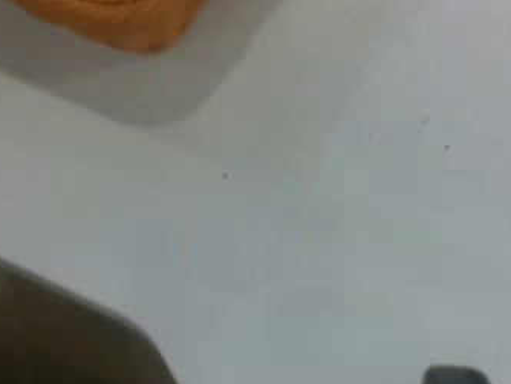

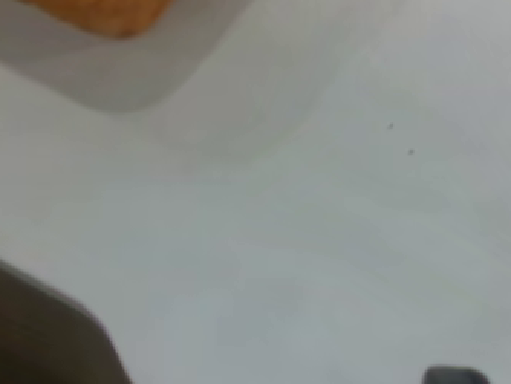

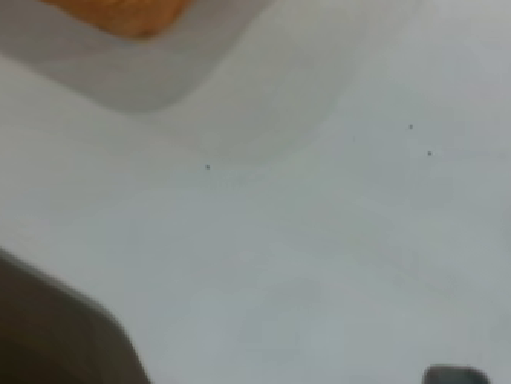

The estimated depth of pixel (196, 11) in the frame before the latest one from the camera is 477 mm.
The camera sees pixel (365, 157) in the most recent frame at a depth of 450 mm.
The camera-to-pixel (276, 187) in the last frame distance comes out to 441 mm.
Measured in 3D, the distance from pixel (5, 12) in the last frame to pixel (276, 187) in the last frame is 166 mm.
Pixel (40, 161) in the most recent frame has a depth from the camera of 440 mm.
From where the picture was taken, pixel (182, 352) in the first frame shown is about 409 mm away.
